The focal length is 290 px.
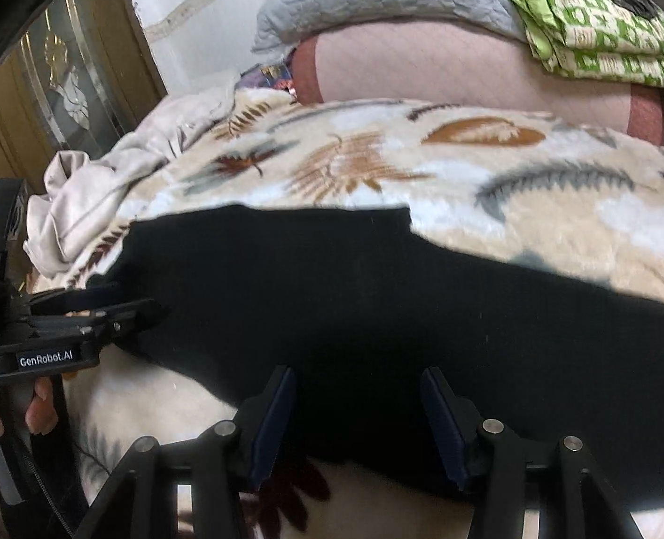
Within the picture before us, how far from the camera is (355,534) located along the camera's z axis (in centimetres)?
8.3

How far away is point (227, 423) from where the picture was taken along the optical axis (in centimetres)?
7.4

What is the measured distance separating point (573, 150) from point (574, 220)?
0.157 meters

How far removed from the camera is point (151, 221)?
264 mm

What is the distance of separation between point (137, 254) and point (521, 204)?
0.338 metres

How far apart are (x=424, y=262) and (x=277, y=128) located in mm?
386

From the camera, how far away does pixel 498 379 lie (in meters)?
0.103

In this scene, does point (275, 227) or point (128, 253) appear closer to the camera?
point (275, 227)

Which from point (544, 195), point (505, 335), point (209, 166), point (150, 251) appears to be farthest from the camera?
point (209, 166)

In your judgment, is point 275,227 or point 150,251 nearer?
point 275,227

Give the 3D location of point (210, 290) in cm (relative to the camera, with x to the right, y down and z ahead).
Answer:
(-8.0, 1.3, 17.9)

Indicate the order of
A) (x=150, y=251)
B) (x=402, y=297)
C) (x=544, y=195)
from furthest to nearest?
(x=150, y=251), (x=544, y=195), (x=402, y=297)

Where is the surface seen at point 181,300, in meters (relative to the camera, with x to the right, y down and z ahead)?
(-0.105, 0.019, 0.182)

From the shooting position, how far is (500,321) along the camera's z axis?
0.117 meters

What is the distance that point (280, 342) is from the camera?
144 mm

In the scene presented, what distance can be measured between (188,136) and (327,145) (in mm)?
411

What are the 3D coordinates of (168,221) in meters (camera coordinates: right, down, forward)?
(-0.161, -0.051, 0.251)

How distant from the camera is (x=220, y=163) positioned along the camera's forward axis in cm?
37.8

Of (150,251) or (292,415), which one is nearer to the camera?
(292,415)

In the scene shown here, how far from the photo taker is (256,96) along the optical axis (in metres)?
0.578

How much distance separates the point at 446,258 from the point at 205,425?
0.526 feet

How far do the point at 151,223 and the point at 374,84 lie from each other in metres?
0.465

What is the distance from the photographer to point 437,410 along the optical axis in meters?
0.084
